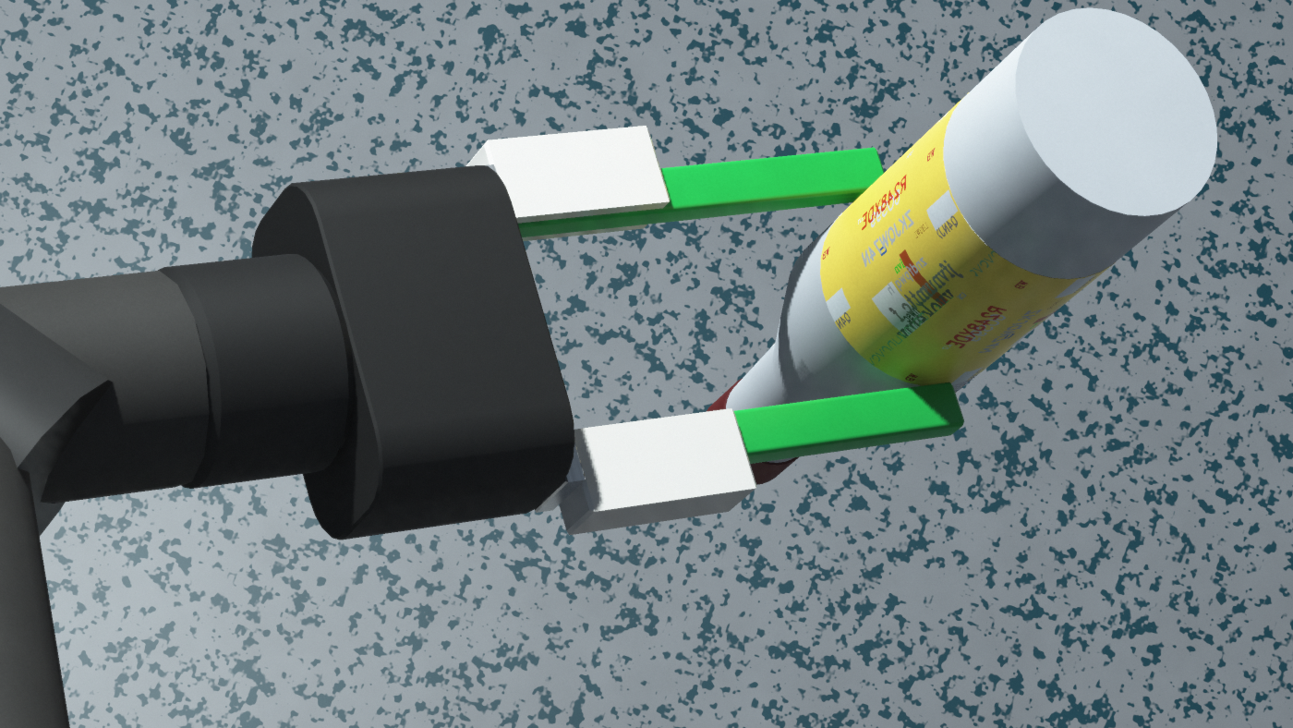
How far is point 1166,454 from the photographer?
245.1 centimetres

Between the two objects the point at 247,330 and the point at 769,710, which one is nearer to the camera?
the point at 247,330

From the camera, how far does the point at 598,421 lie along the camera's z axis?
2.42 metres

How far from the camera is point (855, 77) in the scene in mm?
2507

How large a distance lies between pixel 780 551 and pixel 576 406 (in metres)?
0.16

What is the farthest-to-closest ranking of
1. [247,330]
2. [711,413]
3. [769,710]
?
1. [769,710]
2. [711,413]
3. [247,330]

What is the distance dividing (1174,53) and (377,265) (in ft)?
0.71

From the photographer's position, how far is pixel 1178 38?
2.54 metres

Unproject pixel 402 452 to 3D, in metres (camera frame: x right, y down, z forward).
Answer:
(-0.062, 0.022, 0.980)

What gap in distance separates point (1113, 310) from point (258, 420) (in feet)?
5.11

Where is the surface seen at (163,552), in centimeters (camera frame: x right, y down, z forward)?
(-29.8, 11.6, 237.6)

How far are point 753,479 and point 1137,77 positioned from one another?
0.15 m

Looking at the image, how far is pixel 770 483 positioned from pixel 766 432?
4.508ft

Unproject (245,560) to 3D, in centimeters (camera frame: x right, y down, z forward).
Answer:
(-24.8, 12.1, 237.8)

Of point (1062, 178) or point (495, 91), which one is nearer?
point (1062, 178)

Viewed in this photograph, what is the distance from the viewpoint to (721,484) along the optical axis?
103.3 cm

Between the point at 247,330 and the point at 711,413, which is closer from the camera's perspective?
the point at 247,330

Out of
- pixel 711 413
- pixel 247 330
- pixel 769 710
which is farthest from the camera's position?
pixel 769 710

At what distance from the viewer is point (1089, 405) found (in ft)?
8.06

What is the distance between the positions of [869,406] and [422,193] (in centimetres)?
14.5

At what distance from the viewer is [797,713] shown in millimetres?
2381

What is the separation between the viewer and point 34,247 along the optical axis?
7.955 feet

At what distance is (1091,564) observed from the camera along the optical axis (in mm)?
2425
